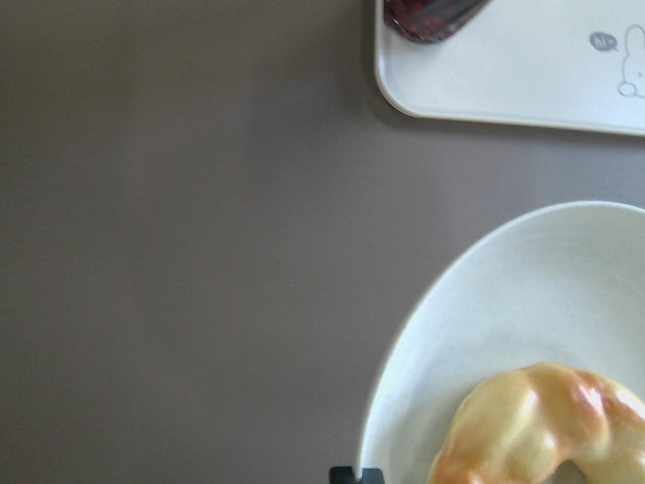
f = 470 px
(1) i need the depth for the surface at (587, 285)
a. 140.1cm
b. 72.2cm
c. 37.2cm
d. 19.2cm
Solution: d
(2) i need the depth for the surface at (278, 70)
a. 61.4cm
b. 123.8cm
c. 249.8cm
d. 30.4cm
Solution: d
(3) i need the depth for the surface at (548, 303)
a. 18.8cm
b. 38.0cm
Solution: a
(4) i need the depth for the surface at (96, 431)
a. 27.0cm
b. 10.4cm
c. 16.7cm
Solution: a
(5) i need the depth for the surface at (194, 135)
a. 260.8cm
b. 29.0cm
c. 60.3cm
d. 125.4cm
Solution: b
